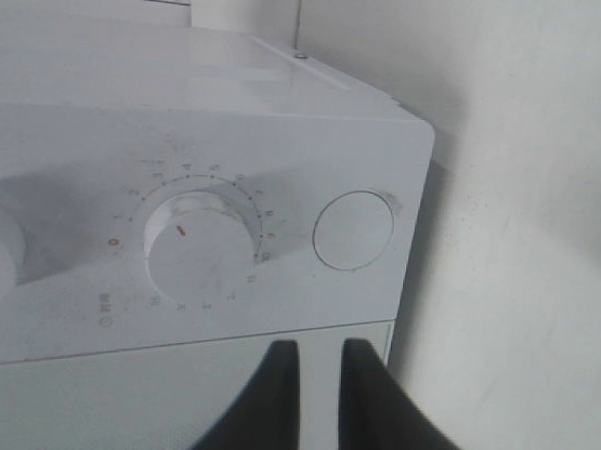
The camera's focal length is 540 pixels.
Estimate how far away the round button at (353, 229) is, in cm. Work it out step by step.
Real size ≈ 3.5 cm
Edge pixels: (334, 267), (372, 193)
Size in the image = √((372 - 334)² + (267 - 193)²) = 83 px
Distance = focal length × real size / size in the image = 540 × 3.5 / 83 = 22.8 cm
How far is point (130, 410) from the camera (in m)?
0.222
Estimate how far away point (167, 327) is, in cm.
21.1
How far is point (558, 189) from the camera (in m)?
0.174
